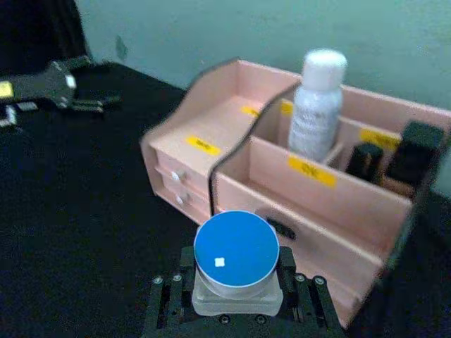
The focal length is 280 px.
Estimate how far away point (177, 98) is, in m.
0.637
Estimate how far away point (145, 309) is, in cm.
27.0
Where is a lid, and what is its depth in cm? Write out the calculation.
Location: (325, 65)
Edges: (303, 70), (345, 70)
Span in the image = 345 - 303 = 42 px
Physical span ~ 3.5 cm
Distance = focal length * physical span / span in the image = 280 * 3.5 / 42 = 23.3 cm
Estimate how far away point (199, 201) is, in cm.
33.9
